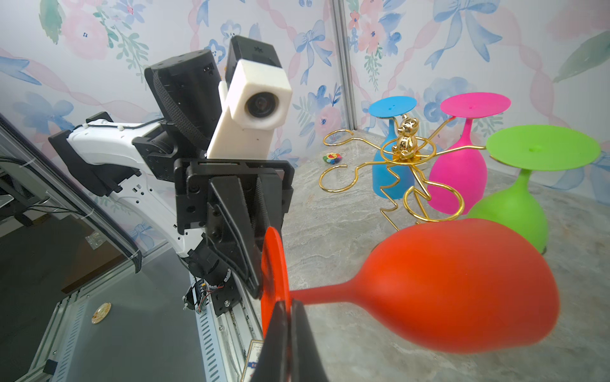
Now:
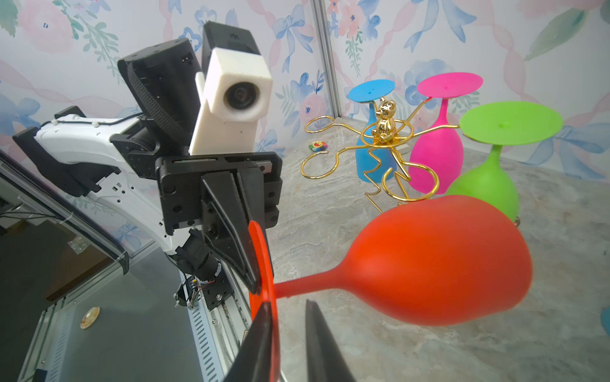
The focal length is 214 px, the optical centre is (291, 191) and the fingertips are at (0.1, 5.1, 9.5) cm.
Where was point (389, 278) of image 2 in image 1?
[404, 298]
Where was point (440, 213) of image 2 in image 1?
[461, 235]
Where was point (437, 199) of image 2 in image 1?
[458, 221]
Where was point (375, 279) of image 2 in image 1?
[389, 297]
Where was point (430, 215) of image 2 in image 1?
[450, 238]
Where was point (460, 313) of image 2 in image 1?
[479, 343]
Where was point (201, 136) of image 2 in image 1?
[220, 141]
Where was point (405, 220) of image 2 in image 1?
[423, 240]
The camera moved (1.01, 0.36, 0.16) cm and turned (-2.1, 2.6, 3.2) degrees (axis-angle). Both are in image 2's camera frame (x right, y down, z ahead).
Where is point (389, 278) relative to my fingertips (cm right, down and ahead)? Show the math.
In image 1: (404, 298)
Lens distortion: small
Without the rotation = (404, 298) rotated by (2.1, -2.6, -3.2) degrees = (395, 280)
Disparity in x = 395 − 389 = 6 px, too small to triangulate
Depth by eye ≈ 12.2 cm
Right of the camera ≈ 5.6 cm
Down from the camera ≈ 4.6 cm
Offset = (right, down, depth) − fingertips = (5.6, 4.6, 12.2) − (0.1, 5.1, 9.5) = (5.5, -0.5, 2.7) cm
If I closed now, would that point be between the fingertips? no
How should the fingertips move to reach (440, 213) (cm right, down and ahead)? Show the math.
In image 1: (461, 235)
Lens distortion: small
Without the rotation = (461, 235) rotated by (2.1, -2.6, -3.2) degrees = (447, 217)
Disparity in x = 447 − 440 = 7 px, too small to triangulate
Depth by eye ≈ 13.1 cm
Right of the camera = (x − centre x) × depth ÷ focal length = (440 − 291) × 13.1 ÷ 214 = 9.1 cm
Down from the camera = (y − centre y) × depth ÷ focal length = (213 − 191) × 13.1 ÷ 214 = 1.3 cm
Offset = (right, down, depth) − fingertips = (9.1, 1.3, 13.1) − (0.1, 5.1, 9.5) = (9.0, -3.8, 3.6) cm
If I closed now, would that point be between the fingertips? no
